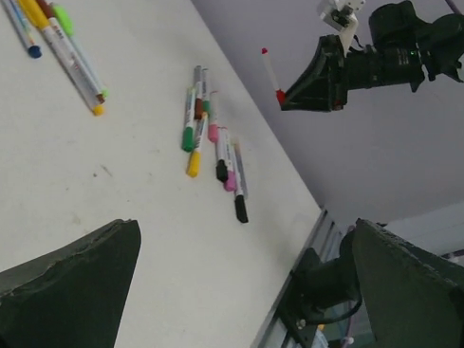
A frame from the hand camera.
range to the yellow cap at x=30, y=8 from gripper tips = 35.6 cm.
